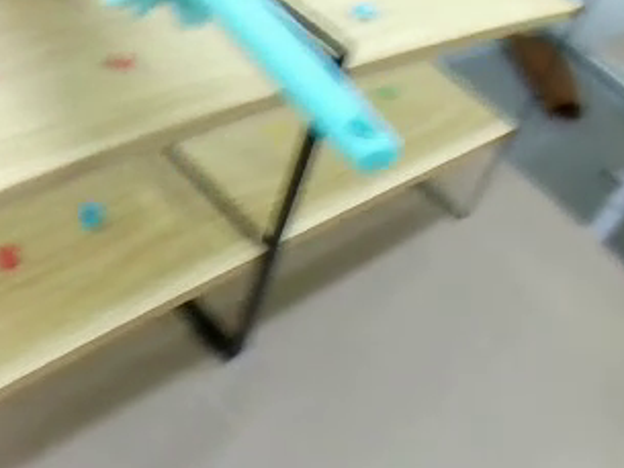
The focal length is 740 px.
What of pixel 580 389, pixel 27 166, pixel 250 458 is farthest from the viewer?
pixel 580 389

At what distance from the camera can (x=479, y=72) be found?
3296 millimetres

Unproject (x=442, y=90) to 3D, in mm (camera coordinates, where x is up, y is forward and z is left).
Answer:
(178, 898, -160)

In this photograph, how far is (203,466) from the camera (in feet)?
2.132

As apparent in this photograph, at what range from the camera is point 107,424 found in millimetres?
651

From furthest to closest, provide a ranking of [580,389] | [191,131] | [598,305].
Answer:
[598,305] > [580,389] > [191,131]

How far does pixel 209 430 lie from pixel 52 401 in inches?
5.97

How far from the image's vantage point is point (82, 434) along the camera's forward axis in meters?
0.637

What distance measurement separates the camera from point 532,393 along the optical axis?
82.2cm

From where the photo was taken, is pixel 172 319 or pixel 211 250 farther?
pixel 172 319

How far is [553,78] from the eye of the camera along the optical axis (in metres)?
3.365

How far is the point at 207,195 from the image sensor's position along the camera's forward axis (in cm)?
66.0

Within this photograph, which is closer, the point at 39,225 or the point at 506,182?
the point at 39,225

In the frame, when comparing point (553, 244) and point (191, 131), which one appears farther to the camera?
point (553, 244)

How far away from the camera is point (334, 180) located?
28.57 inches

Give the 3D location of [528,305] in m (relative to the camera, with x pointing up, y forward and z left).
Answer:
(-0.088, 0.920, -0.277)

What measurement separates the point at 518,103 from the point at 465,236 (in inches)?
95.13

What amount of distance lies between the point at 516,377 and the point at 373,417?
7.91 inches

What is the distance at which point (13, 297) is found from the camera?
527 millimetres

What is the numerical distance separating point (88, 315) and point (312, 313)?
323mm

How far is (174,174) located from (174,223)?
0.062 m

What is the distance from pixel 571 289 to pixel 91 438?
657 millimetres

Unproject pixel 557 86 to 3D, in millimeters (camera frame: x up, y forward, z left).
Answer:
(707, 3311, -1137)
